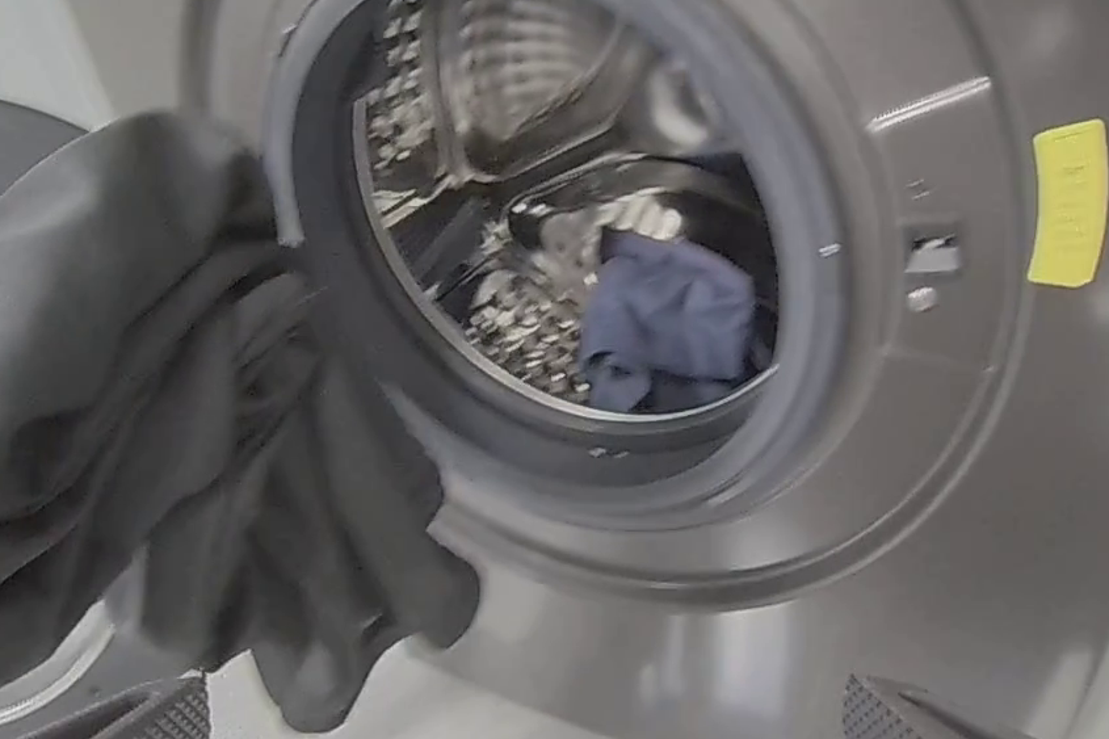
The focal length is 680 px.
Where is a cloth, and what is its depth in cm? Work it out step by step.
Position in the image: (671, 311)
Endpoints: (583, 317), (752, 338)
Size in pixels = √((752 - 583)² + (338 - 317)²) = 170 px
Actual size ≈ 11.6 cm
Distance from the camera = focal length · actual size / size in pixels = 680 · 11.6 / 170 = 46.4 cm
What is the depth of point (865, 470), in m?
0.28
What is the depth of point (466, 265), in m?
0.66
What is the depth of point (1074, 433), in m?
0.21
